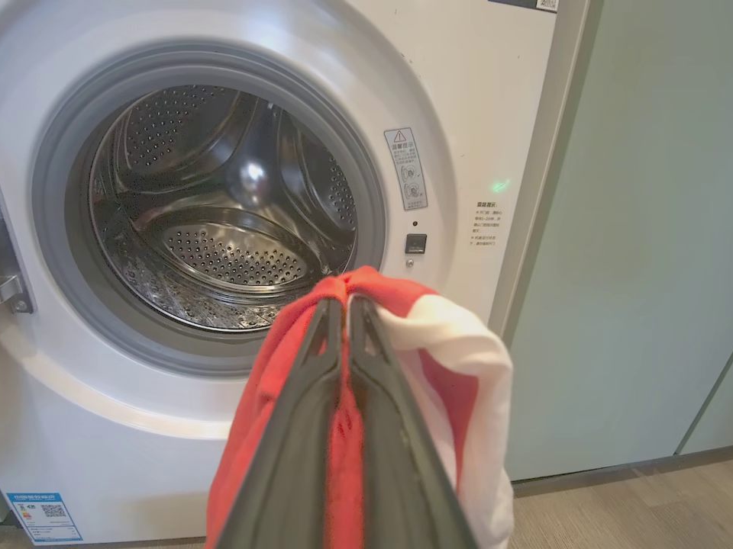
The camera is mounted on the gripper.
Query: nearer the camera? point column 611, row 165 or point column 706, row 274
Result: point column 611, row 165
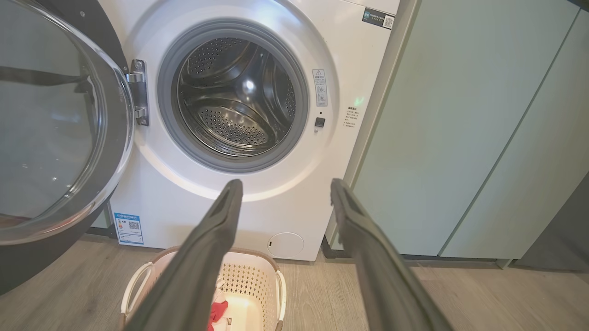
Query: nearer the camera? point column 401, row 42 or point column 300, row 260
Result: point column 401, row 42
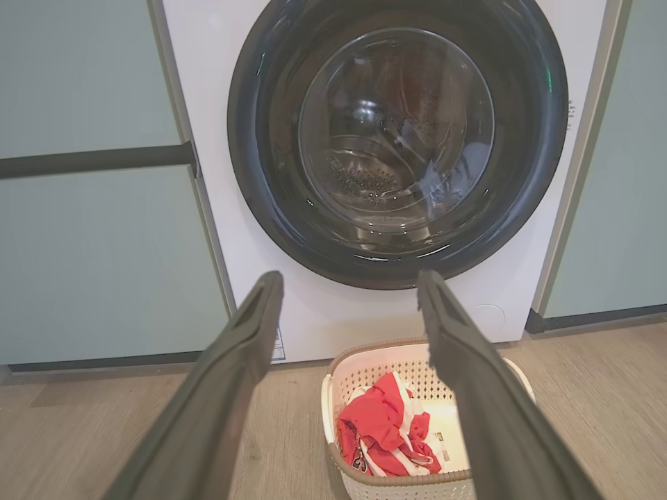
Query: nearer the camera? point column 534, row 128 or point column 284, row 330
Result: point column 534, row 128
